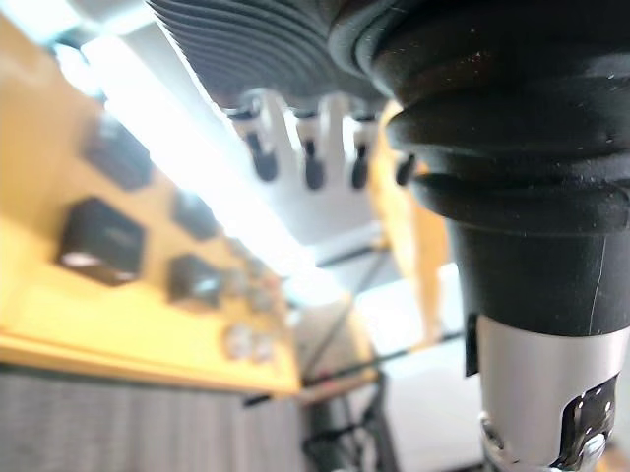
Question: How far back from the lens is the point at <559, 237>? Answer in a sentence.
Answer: The camera is 61mm from the point at <559, 237>.

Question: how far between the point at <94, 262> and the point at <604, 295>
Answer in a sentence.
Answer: I get 498mm.

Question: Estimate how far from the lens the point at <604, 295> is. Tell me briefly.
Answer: 64mm.

